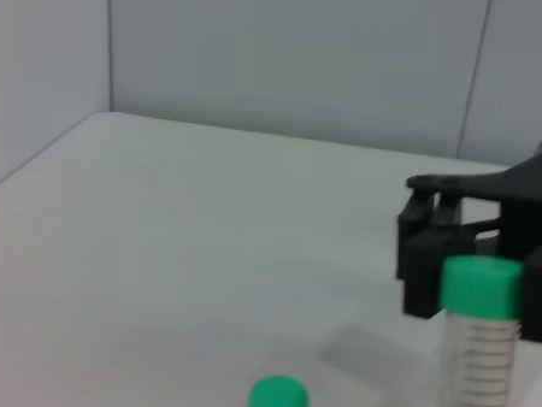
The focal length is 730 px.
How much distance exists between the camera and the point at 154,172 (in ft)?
2.195

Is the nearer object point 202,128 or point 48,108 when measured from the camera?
point 48,108

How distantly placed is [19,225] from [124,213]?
0.080 metres

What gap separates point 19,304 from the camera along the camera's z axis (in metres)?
0.475

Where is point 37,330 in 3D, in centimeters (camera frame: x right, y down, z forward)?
(-14.3, 7.8, 45.3)

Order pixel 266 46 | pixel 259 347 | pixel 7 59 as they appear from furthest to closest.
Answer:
pixel 266 46
pixel 7 59
pixel 259 347

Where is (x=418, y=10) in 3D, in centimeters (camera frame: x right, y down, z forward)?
(14.4, -18.9, 71.7)

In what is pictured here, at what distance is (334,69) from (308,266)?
0.277 m

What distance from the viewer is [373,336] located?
48.0cm

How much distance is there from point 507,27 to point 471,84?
0.065 meters

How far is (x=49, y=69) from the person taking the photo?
0.653 meters

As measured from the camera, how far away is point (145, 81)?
2.564ft

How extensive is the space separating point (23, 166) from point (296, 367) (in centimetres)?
33.7

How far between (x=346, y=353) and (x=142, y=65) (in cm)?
43.4

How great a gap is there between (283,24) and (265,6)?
25 millimetres

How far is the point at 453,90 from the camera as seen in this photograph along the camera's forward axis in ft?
2.457

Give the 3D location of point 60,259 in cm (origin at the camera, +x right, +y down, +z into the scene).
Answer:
(-15.0, 4.0, 52.6)

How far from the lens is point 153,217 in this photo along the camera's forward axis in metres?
0.593

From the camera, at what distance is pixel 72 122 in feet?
2.369

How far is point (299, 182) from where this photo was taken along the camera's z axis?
2.230 ft

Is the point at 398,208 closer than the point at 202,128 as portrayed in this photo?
Yes

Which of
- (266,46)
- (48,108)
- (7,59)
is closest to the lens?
(7,59)

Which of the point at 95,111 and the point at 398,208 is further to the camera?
the point at 95,111
